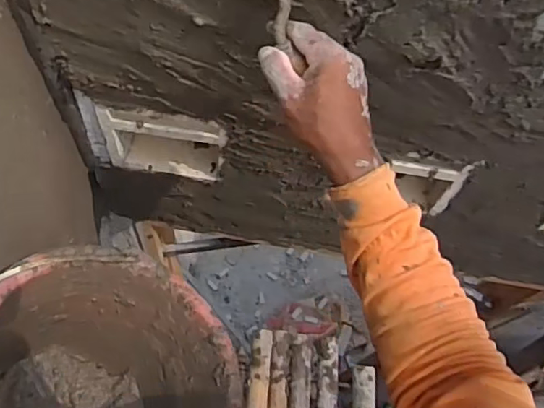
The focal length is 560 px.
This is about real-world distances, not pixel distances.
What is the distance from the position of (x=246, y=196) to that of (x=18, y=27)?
44.9 centimetres

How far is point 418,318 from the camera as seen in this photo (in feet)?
1.588

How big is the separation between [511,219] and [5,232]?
2.487 feet

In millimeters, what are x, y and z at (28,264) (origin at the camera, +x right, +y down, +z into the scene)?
(-250, 62, 550)

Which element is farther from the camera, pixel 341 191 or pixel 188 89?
pixel 188 89

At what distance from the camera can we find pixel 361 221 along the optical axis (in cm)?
49.8

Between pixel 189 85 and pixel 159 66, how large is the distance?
0.153 ft

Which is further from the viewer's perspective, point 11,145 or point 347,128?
point 11,145

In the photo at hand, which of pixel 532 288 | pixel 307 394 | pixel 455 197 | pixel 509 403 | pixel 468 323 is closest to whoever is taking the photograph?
pixel 509 403

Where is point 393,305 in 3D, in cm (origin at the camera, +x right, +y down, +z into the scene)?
(10.3, 8.8, 49.2)

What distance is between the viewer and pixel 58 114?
31.87 inches

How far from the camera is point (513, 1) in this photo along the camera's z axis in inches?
21.12

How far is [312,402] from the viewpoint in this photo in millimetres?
1556

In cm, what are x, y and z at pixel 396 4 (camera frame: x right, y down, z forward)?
(11.6, -18.8, 54.9)

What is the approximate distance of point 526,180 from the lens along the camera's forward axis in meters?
0.812

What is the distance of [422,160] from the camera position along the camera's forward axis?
2.644 ft

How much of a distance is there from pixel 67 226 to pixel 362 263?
0.620m

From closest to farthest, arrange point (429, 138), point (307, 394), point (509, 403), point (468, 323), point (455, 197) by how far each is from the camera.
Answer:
point (509, 403) < point (468, 323) < point (429, 138) < point (455, 197) < point (307, 394)

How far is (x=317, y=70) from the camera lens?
0.496 metres

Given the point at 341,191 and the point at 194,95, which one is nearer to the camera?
the point at 341,191

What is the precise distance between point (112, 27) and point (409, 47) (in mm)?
315

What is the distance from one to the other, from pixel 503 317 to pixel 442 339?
39.98 inches

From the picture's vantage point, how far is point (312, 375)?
1.576 m
